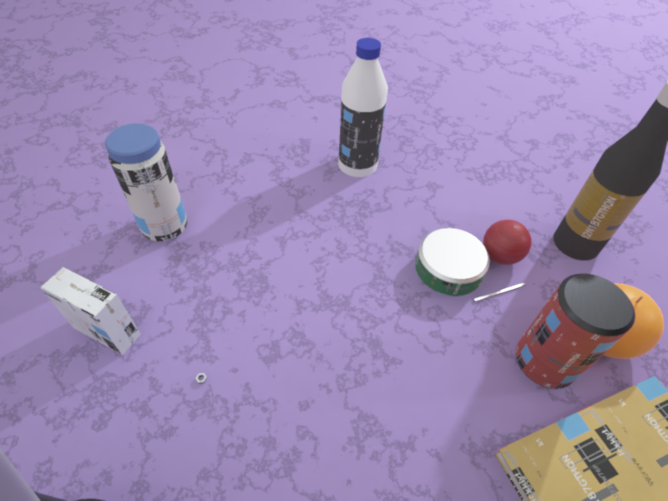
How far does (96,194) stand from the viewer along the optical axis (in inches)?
25.24

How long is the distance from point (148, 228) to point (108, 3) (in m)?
0.74

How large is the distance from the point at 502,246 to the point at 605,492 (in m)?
0.26

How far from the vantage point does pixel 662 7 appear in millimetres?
1091

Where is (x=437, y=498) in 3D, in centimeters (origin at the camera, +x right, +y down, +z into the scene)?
(9.3, 22.4, 41.3)

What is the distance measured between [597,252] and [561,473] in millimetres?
291

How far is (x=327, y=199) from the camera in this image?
649mm

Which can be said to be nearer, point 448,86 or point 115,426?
point 115,426

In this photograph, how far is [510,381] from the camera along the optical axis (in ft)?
1.59

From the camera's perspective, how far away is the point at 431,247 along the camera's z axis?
1.816ft

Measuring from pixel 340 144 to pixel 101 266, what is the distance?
0.36m

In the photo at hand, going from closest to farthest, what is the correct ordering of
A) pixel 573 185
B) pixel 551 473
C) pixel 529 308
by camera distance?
1. pixel 551 473
2. pixel 529 308
3. pixel 573 185

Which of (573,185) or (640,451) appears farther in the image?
(573,185)

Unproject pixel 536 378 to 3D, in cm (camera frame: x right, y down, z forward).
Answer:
(21.0, 13.3, 47.6)

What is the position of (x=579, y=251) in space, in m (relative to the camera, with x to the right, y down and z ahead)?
(0.312, 0.002, 0.583)

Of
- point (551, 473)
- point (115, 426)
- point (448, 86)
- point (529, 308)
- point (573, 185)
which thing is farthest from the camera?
point (448, 86)

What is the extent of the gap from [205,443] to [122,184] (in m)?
0.29

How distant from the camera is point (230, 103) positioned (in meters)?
0.79

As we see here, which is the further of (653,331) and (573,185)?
(573,185)

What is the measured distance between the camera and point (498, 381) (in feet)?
1.59

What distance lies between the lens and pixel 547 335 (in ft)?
1.42

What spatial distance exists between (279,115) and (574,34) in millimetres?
692

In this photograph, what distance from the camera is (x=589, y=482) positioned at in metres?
0.41
